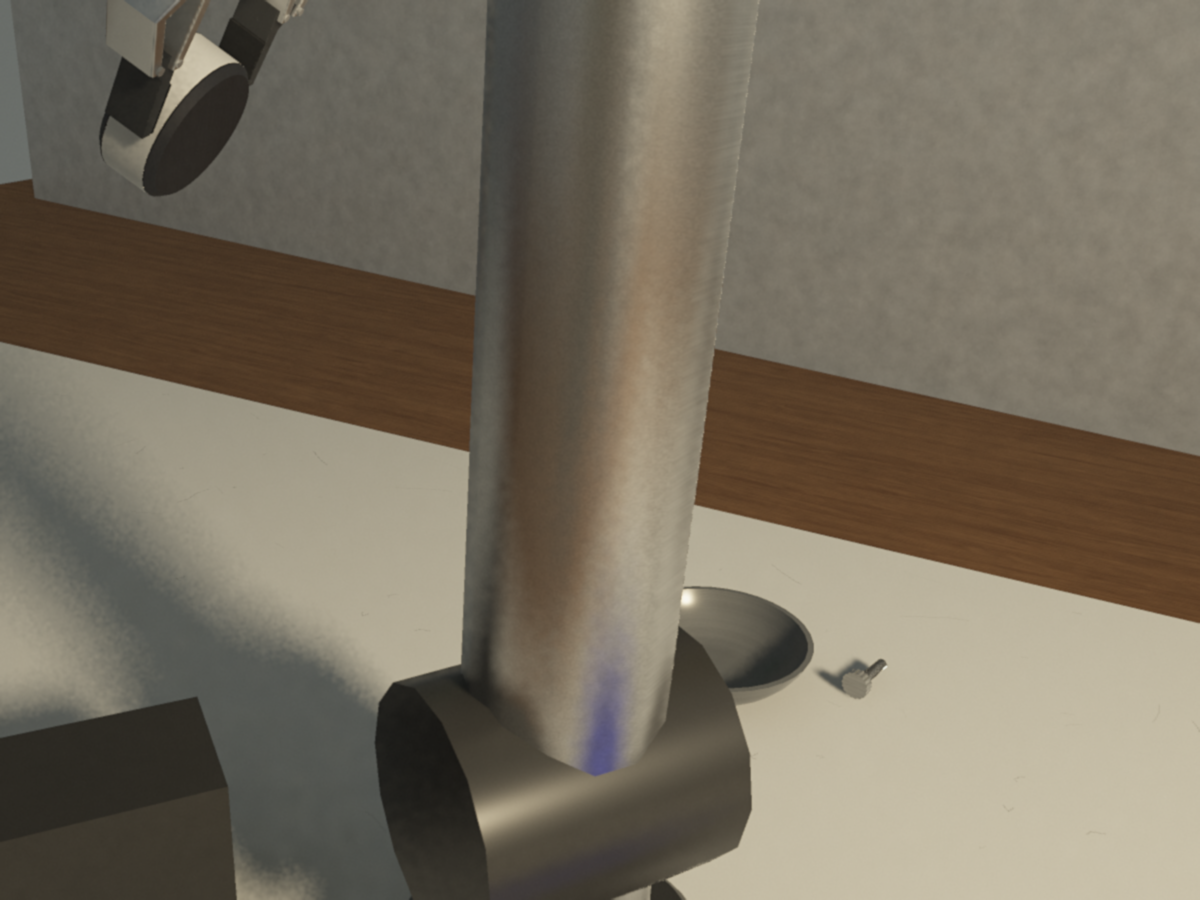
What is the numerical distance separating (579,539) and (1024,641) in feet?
1.449

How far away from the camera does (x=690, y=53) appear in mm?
261

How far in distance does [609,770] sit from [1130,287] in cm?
302.3

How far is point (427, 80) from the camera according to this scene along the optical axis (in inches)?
153.97

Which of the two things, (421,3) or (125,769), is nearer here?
(125,769)

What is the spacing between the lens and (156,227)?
4.743m

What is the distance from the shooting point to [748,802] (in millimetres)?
368

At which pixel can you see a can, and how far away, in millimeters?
(182, 123), 611 millimeters

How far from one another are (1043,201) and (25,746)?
9.984ft

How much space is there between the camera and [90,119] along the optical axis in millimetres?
4792

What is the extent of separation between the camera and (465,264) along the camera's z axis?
405.9cm

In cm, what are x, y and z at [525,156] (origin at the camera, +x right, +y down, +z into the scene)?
(-1.7, -6.6, 27.3)

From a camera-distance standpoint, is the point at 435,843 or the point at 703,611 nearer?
the point at 435,843

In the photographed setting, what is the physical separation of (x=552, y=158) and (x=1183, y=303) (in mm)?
3071

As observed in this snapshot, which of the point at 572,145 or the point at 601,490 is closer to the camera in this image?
the point at 572,145

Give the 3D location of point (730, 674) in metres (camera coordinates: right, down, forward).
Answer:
(0.066, 0.114, 0.615)

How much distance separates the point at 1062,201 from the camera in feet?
9.966

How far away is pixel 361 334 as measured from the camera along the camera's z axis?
142.24 inches
